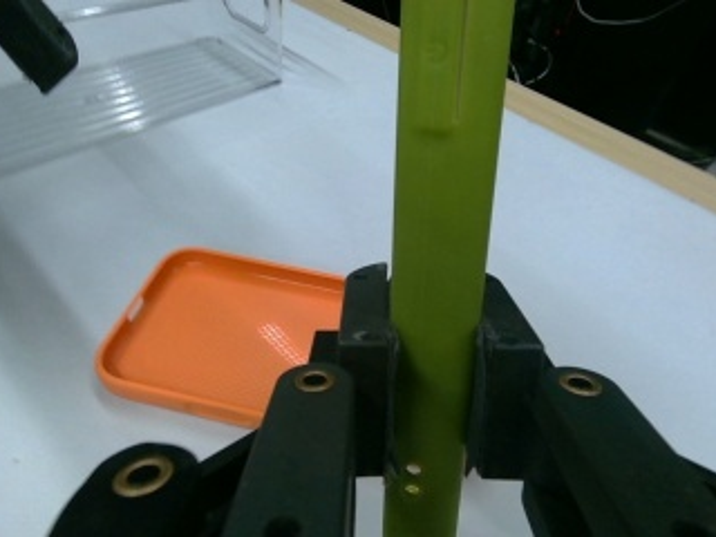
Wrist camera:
how far is the surface at column 10, row 361 from the orange case near column 215, row 336 in real life Answer: 3.1 inches.
Next, the distance between the surface at column 200, row 412 and the surface at column 211, row 336. Answer: 1.4 inches.
What's the camera's distance to the orange case near column 215, row 336? Answer: 8.2 inches.
Work out how far the surface at column 193, row 303 is from the camera's viewpoint. Answer: 8.6 inches.
